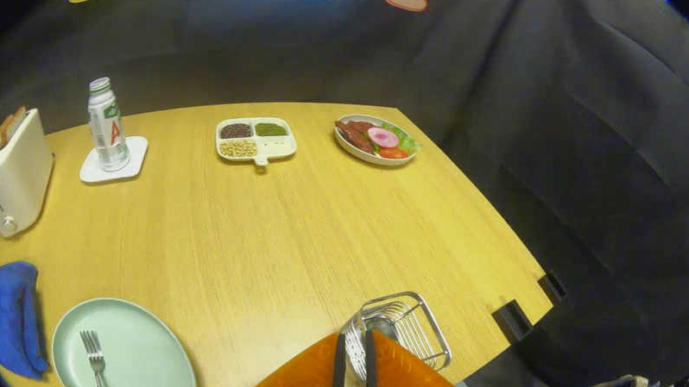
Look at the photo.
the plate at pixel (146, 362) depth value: 19 centimeters.
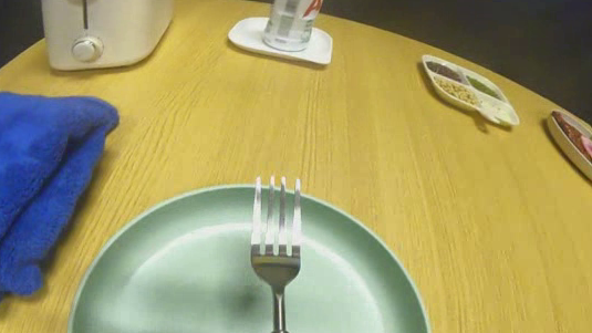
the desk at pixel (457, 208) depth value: 33 centimeters.
